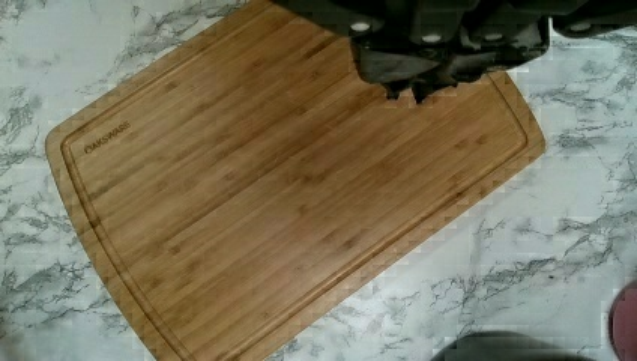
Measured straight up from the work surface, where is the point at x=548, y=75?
Relative to the work surface, the height of the point at x=548, y=75 is 0.0 centimetres.
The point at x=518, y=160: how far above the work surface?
Measured up from the work surface, the point at x=518, y=160 is at 1.7 centimetres.
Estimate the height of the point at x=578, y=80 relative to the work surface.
Relative to the work surface, the height of the point at x=578, y=80 is 0.0 centimetres.
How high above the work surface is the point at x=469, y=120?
The point at x=469, y=120 is 1.6 centimetres above the work surface.
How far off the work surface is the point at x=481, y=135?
Measured up from the work surface, the point at x=481, y=135 is at 1.6 centimetres.
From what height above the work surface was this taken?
The lens's height over the work surface is 43.7 centimetres.
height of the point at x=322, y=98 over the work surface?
Measured up from the work surface, the point at x=322, y=98 is at 1.5 centimetres.
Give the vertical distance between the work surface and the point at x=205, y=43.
Measured up from the work surface, the point at x=205, y=43 is at 1.5 centimetres.
